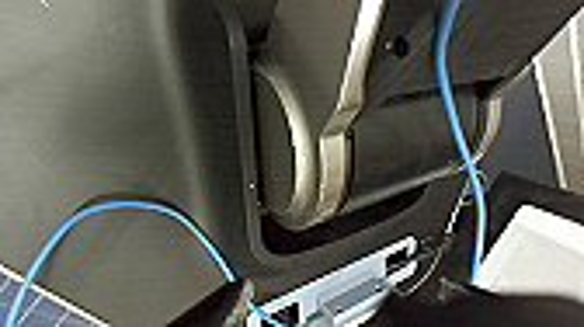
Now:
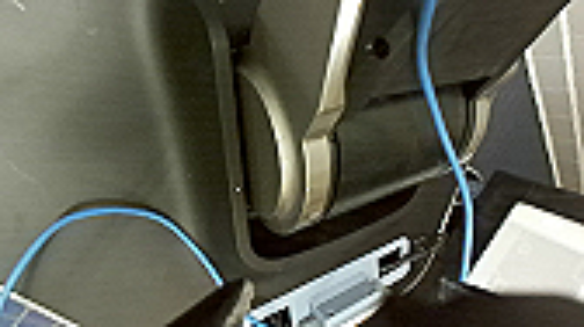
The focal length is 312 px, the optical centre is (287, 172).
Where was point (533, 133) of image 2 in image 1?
[540, 136]
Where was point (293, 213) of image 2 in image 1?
[307, 210]
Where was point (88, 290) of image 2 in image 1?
[103, 281]
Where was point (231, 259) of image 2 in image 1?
[242, 253]
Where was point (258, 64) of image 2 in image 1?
[276, 61]
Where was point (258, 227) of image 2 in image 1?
[269, 224]
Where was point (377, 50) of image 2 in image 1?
[397, 49]
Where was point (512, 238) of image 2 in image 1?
[516, 241]
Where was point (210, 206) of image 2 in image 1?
[222, 202]
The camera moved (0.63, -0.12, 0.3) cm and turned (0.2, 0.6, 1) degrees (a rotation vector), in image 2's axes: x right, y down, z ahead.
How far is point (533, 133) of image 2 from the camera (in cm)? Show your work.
Match in image 1: (540, 136)
Lens distortion: small
Without the rotation = (540, 136) rotated by (-0.2, -0.6, -1) degrees = (534, 133)
Shift in x = 534 - 533 = 1 px, too small to triangulate
Estimated depth ~ 129.7 cm
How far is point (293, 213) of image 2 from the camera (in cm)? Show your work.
Match in image 1: (307, 210)
Lens distortion: small
Without the rotation = (307, 210) rotated by (-0.2, -0.6, -1) degrees = (304, 211)
Shift in x = 304 - 293 = 11 px
Pixels from centre = 304 - 287 = 17 px
Depth = (focal length * move right - pixels from centre * move ahead) / shift = (312 * 0.63 - 17 * 0.3) / 11 = (196.56 - 5.1) / 11 = 191.46 / 11 = 17.4 cm
